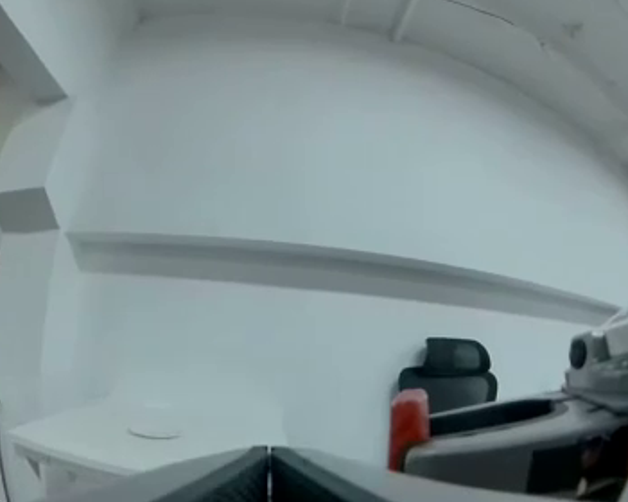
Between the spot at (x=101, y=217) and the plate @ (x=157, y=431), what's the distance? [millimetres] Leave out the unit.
907

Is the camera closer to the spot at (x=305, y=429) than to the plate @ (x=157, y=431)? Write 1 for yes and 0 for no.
0

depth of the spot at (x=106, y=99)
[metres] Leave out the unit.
1.174

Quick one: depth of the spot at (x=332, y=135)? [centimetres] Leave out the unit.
128.7

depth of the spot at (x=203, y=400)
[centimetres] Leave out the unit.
95.1

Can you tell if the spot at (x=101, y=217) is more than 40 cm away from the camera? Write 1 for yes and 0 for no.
1

